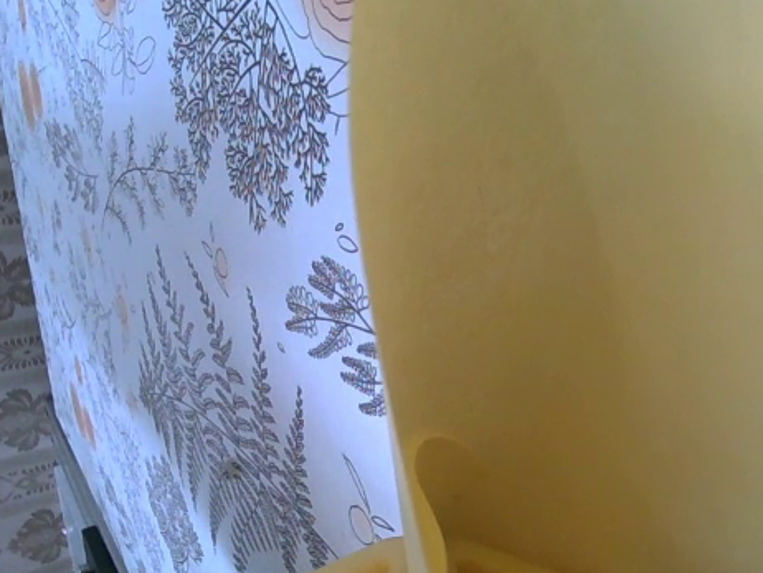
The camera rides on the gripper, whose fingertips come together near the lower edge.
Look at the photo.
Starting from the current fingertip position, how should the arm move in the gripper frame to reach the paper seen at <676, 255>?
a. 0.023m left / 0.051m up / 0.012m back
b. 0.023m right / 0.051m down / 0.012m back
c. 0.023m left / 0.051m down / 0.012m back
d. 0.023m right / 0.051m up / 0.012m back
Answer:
d
